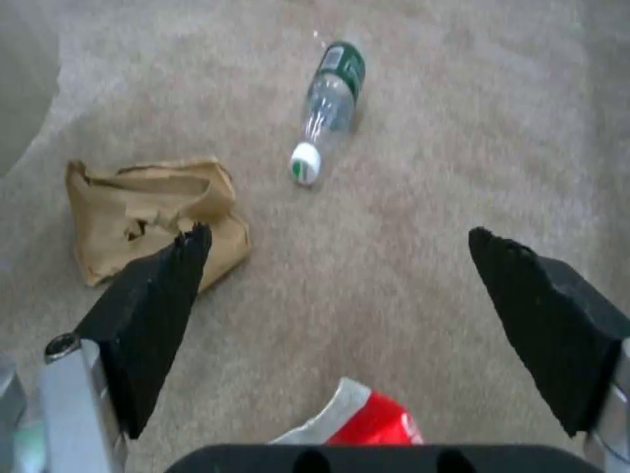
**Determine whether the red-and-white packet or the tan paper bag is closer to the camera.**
The red-and-white packet

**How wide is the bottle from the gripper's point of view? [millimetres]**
59 mm

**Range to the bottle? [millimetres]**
371 mm

